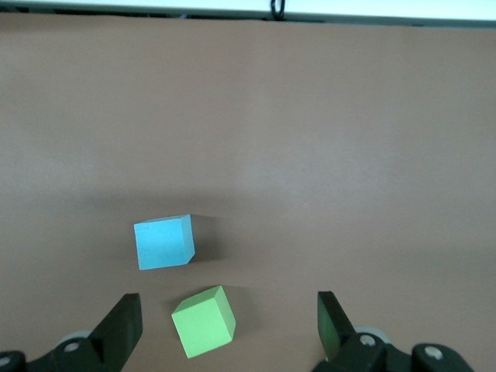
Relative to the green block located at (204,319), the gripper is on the right.
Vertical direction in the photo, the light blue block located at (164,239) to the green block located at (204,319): down.
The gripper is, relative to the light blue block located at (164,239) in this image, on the right.
